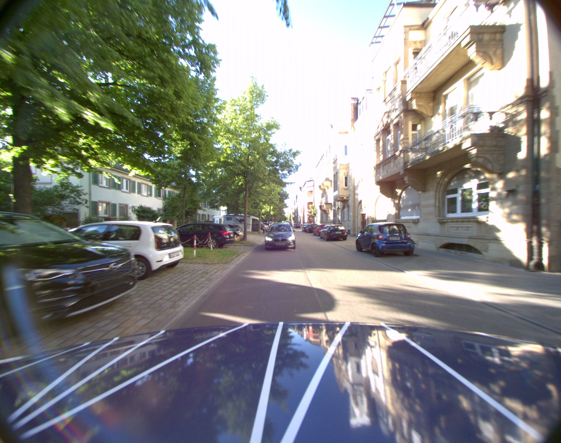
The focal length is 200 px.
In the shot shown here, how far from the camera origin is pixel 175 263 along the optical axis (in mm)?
5840

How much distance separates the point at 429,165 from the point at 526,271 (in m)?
5.06

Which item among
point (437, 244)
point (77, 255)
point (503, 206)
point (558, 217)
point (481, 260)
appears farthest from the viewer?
point (437, 244)

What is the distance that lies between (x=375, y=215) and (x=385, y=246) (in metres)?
9.38

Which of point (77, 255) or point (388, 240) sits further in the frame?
point (388, 240)

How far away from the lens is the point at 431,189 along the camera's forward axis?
9.84 metres

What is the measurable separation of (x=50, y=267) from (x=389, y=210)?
1555 centimetres

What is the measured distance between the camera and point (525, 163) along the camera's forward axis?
6040 millimetres

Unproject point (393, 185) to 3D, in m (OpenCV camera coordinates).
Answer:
(7.47, -2.58, 13.13)

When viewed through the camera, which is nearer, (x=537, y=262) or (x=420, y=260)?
(x=537, y=262)

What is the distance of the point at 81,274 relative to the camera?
9.39 ft

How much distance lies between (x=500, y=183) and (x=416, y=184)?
354 cm

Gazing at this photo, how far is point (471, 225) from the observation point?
7.72 meters

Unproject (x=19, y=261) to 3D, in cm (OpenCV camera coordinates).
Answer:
(-373, 54, 281)

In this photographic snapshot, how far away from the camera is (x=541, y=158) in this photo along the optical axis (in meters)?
5.88

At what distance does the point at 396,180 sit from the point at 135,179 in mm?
25101

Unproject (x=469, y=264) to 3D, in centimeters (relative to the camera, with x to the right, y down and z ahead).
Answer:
(712, 156, 745)

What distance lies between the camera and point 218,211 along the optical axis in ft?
163

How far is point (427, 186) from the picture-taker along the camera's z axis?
10.1 metres

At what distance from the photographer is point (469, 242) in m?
7.80

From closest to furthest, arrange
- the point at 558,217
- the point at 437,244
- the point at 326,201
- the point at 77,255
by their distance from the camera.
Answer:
the point at 77,255
the point at 558,217
the point at 437,244
the point at 326,201

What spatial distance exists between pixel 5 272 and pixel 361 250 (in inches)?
425
